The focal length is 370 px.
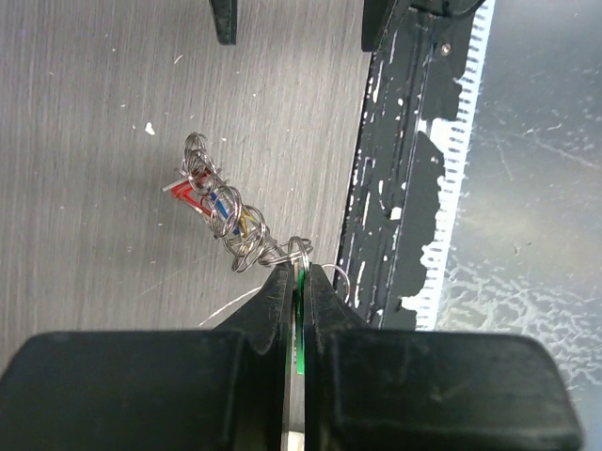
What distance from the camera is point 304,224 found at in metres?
0.365

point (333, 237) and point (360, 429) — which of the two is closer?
point (360, 429)

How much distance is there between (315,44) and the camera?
1.136 feet

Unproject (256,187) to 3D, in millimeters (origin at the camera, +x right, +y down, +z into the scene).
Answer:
(-42, -37, 347)

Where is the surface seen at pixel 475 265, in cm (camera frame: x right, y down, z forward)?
(20.1, 4.4, 42.4)

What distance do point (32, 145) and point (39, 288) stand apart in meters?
0.119

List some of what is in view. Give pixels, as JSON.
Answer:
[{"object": "green key", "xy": [299, 350]}, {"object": "red key", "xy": [197, 199]}, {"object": "keyring", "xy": [228, 214]}]

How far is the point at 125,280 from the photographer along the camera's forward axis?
1.070ft

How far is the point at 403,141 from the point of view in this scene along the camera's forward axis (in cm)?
38.4

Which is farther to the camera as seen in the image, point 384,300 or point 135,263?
point 384,300

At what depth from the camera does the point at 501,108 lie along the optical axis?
1.340ft

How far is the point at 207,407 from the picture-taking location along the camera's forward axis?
30mm

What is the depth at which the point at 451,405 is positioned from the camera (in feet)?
0.099

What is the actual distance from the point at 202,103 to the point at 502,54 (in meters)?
0.328

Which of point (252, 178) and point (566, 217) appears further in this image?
point (566, 217)

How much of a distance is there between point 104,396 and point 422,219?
39.6 cm

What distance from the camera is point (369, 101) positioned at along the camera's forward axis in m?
0.367

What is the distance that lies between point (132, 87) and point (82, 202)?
106mm
